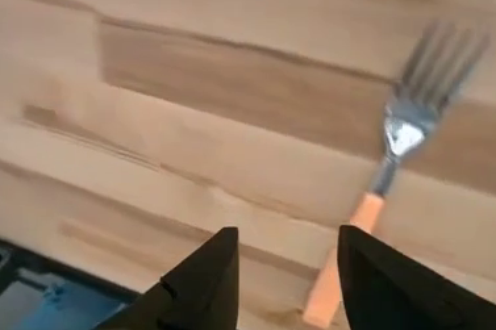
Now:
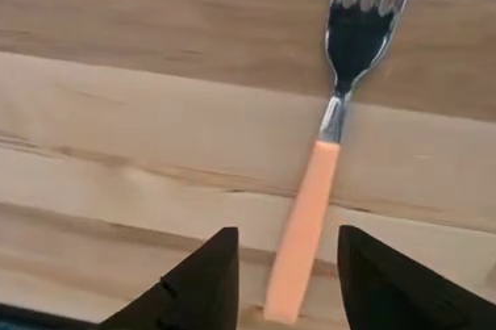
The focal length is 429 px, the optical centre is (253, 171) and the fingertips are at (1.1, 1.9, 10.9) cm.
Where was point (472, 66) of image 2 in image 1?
out of view
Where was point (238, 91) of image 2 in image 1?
[311, 147]
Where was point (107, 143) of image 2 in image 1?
[201, 168]
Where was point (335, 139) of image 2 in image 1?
[381, 193]
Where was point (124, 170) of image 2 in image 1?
[210, 189]
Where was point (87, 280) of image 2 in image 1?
[162, 266]
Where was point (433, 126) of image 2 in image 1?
[461, 196]
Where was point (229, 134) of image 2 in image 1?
[298, 177]
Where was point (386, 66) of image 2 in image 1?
[429, 147]
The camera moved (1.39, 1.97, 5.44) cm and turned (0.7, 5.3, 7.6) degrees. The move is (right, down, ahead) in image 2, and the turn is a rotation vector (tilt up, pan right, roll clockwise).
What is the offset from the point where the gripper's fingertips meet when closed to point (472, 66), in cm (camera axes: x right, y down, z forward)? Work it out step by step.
Match in image 1: out of view, so can't triangulate
Estimated depth ≈ 15.1 cm
Right of the camera = (x − centre x) × depth ÷ focal length = (472 − 253) × 15.1 ÷ 429 = 7.7 cm
Down from the camera = (y − centre y) × depth ÷ focal length = (66 − 171) × 15.1 ÷ 429 = -3.7 cm
From the fingertips = (right, down, depth) − fingertips = (7.7, -3.7, 15.1) − (1.1, 1.9, 10.9) = (6.6, -5.6, 4.2) cm
Would closing now pinch that exact spot? no
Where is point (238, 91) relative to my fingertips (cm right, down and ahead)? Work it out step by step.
Match in image 1: (311, 147)
Lens distortion: small
Without the rotation = (311, 147) rotated by (-0.7, -5.3, -7.6) degrees = (268, 148)
Disparity in y = 148 − 91 = 57 px
Pixels from centre = 148 − 171 = -23 px
Depth = (focal length × move down − pixels from centre × move ahead) ÷ disparity = (429 × 1.97 − (-23) × 5.44) ÷ 57 = (845.13 − (-125.12)) ÷ 57 = 970.25 ÷ 57 = 17.0 cm
Right of the camera = (x − centre x) × depth ÷ focal length = (238 − 253) × 17.0 ÷ 429 = -0.6 cm
Down from the camera = (y − centre y) × depth ÷ focal length = (91 − 171) × 17.0 ÷ 429 = -3.2 cm
From the fingertips = (right, down, depth) − fingertips = (-0.6, -3.2, 17.0) − (1.1, 1.9, 10.9) = (-1.7, -5.1, 6.1) cm
Would closing now pinch that exact spot? no
